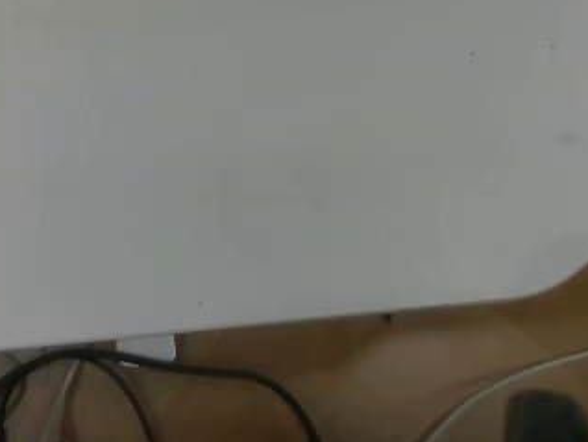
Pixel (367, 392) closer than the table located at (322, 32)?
Nope
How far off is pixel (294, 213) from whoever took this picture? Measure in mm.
438 millimeters
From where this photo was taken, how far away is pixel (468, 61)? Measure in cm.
44.0 centimeters
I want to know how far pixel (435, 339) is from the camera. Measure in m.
1.327 meters
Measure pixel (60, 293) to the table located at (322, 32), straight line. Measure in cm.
14.3 centimeters
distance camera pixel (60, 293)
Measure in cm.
44.0 centimeters
